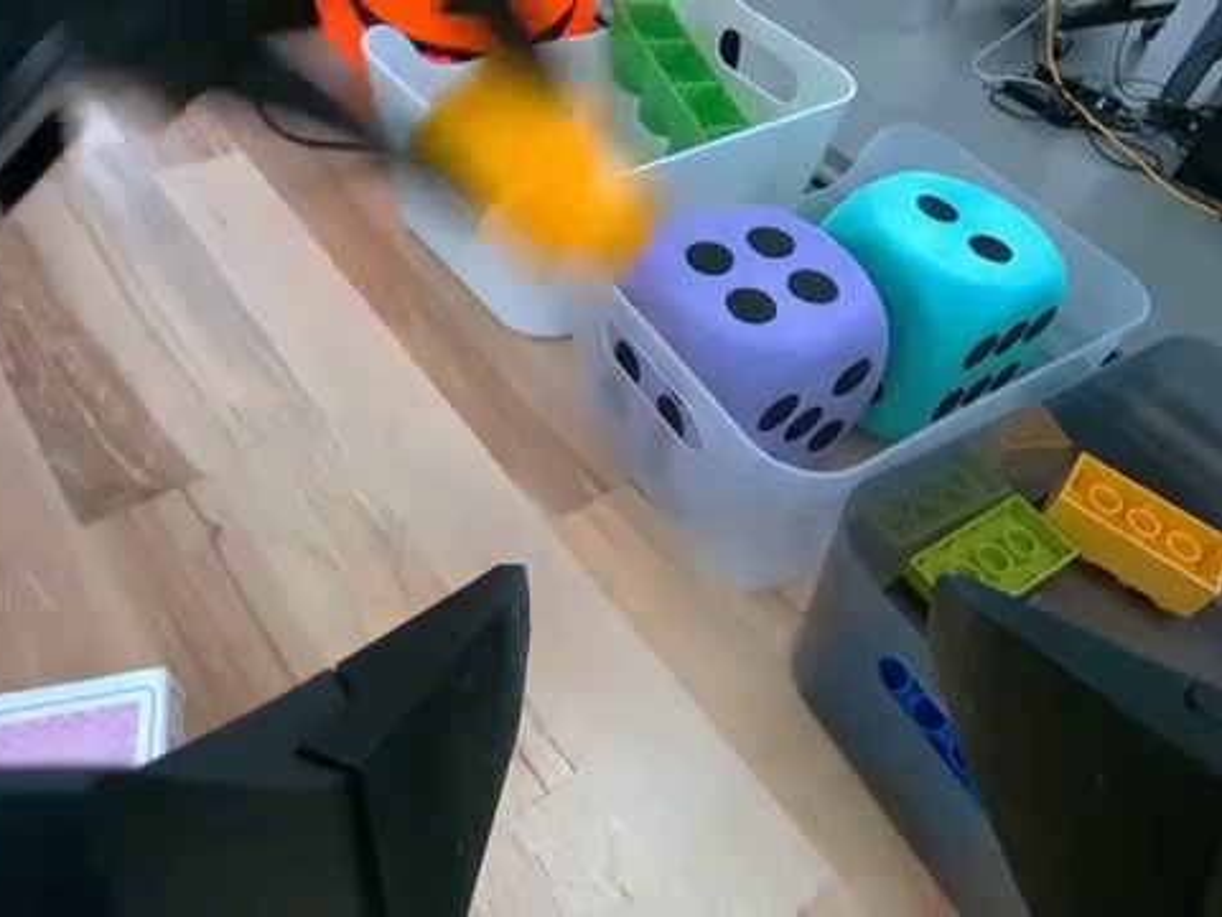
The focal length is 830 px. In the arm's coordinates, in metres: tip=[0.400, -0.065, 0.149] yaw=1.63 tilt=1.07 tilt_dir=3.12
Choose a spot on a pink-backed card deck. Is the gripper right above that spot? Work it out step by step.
Pink-backed card deck: at (85, 724)
Going straight down, the gripper lands at: (614, 897)
Error right in the picture ≈ -0.145 m
Error up in the picture ≈ 0.032 m
Picture right, in the arm's axes = (cos(yaw), sin(yaw)) = (cos(1.63), sin(1.63)) = (-0.059, 0.998)
Picture up, in the arm's axes = (-sin(yaw), cos(yaw)) = (-0.998, -0.059)
Move = error right · picture right + error up · picture up = -0.145 · (-0.059, 0.998) + 0.032 · (-0.998, -0.059) = (-0.023, -0.147) m
New position = tip + move = (0.400, -0.065) + (-0.023, -0.147) = (0.377, -0.212) m
Length of the move = √((-0.023)² + (-0.147)²) = 0.149 m
Lined up (within 0.02 m)? 0.149 ≥ 0.02, so no
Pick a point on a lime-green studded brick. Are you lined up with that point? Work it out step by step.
Lime-green studded brick: at (1001, 548)
Going straight down, the gripper lands at: (614, 897)
Error right in the picture ≈ 0.140 m
Error up in the picture ≈ 0.119 m
Picture right, in the arm's axes = (cos(yaw), sin(yaw)) = (cos(1.63), sin(1.63)) = (-0.059, 0.998)
Picture up, in the arm's axes = (-sin(yaw), cos(yaw)) = (-0.998, -0.059)
Move = error right · picture right + error up · picture up = 0.140 · (-0.059, 0.998) + 0.119 · (-0.998, -0.059) = (-0.127, 0.133) m
New position = tip + move = (0.400, -0.065) + (-0.127, 0.133) = (0.273, 0.068) m
Length of the move = √((-0.127)² + 0.133²) = 0.184 m
Lined up (within 0.02 m)? 0.184 ≥ 0.02, so no
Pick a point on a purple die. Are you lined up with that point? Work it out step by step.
Purple die: at (747, 289)
Going straight down, the gripper lands at: (614, 897)
Error right in the picture ≈ 0.030 m
Error up in the picture ≈ 0.165 m
Picture right, in the arm's axes = (cos(yaw), sin(yaw)) = (cos(1.63), sin(1.63)) = (-0.059, 0.998)
Picture up, in the arm's axes = (-sin(yaw), cos(yaw)) = (-0.998, -0.059)
Move = error right · picture right + error up · picture up = 0.030 · (-0.059, 0.998) + 0.165 · (-0.998, -0.059) = (-0.166, 0.020) m
New position = tip + move = (0.400, -0.065) + (-0.166, 0.020) = (0.234, -0.045) m
Length of the move = √((-0.166)² + 0.020²) = 0.167 m
Lined up (within 0.02 m)? 0.167 ≥ 0.02, so no
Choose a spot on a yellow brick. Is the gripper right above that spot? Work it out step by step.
Yellow brick: at (1139, 536)
Going straight down, the gripper lands at: (614, 897)
Error right in the picture ≈ 0.191 m
Error up in the picture ≈ 0.122 m
Picture right, in the arm's axes = (cos(yaw), sin(yaw)) = (cos(1.63), sin(1.63)) = (-0.059, 0.998)
Picture up, in the arm's axes = (-sin(yaw), cos(yaw)) = (-0.998, -0.059)
Move = error right · picture right + error up · picture up = 0.191 · (-0.059, 0.998) + 0.122 · (-0.998, -0.059) = (-0.133, 0.183) m
New position = tip + move = (0.400, -0.065) + (-0.133, 0.183) = (0.267, 0.118) m
Length of the move = √((-0.133)² + 0.183²) = 0.226 m
Lined up (within 0.02 m)? 0.226 ≥ 0.02, so no
